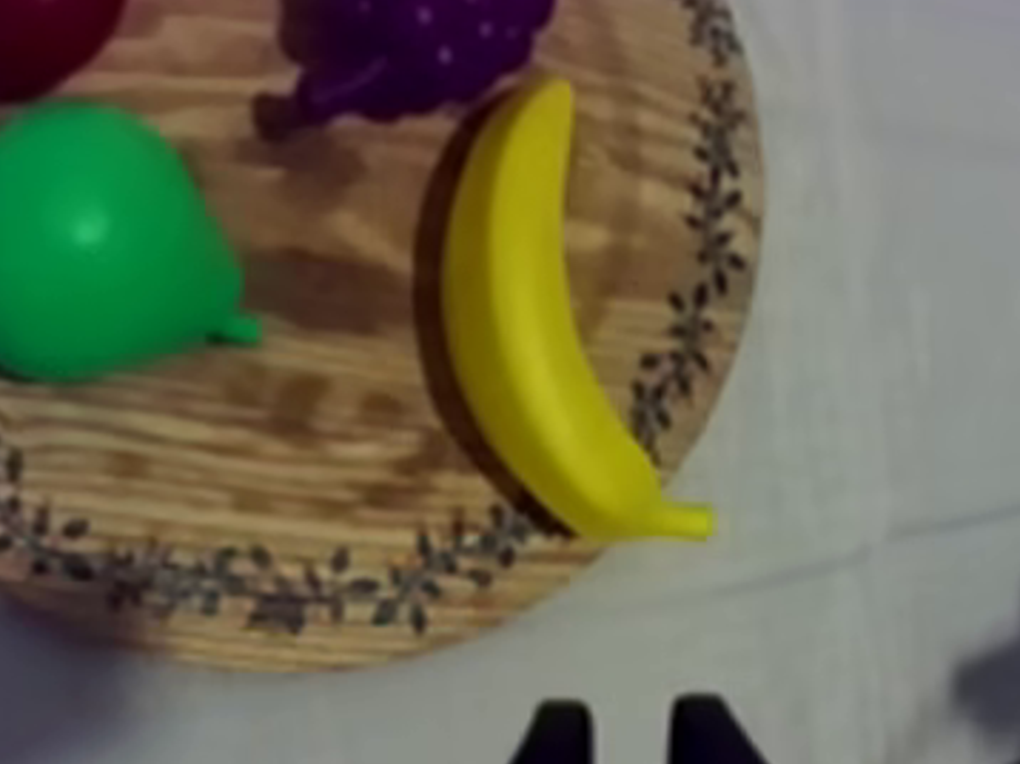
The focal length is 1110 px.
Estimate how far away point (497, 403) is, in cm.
32.6
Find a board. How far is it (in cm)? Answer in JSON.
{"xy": [229, 545], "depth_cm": 30.7}
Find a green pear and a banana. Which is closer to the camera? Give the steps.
Green pear: at (72, 243), depth ≈ 23.8 cm
Banana: at (525, 332), depth ≈ 32.1 cm
Compare the depths: 23.8 < 32.1
Closer: green pear
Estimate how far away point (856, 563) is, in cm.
43.9
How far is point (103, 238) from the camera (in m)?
0.242
